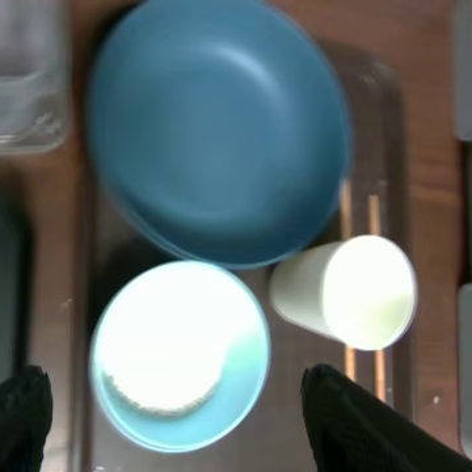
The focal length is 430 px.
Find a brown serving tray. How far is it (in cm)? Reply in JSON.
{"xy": [265, 446], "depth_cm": 33.9}
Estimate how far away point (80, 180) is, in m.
0.307
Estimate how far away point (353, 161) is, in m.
0.390
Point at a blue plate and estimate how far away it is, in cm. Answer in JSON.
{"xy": [220, 125], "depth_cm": 34.5}
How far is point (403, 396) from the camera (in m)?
0.380
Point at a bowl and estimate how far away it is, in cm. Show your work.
Pixel: (194, 282)
Endpoints: (112, 424), (247, 289)
Apparent span = sqrt((247 - 112)^2 + (424 - 289)^2) = 191 px
Actual span ≈ 12.1 cm
Depth = focal length * actual span / apparent span = 430 * 12.1 / 191 = 27.2 cm
